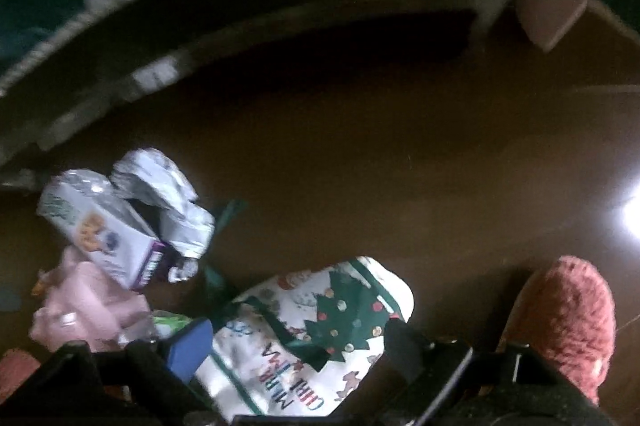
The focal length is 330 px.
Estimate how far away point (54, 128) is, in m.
0.238
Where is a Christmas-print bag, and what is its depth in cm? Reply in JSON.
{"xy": [295, 343], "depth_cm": 21.9}
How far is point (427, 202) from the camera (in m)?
0.286
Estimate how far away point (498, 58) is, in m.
0.274
